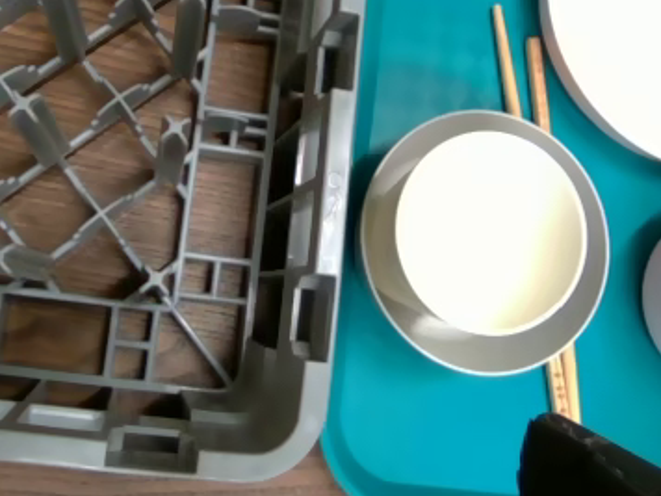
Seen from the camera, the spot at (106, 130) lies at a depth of 28 centimetres.
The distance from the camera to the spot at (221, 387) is 28 centimetres.
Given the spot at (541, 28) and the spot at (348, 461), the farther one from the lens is the spot at (541, 28).
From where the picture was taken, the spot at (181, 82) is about 30 centimetres away.
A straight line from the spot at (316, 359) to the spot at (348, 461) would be 11 centimetres long.
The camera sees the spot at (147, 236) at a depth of 28 centimetres.
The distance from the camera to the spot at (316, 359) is 21 centimetres.
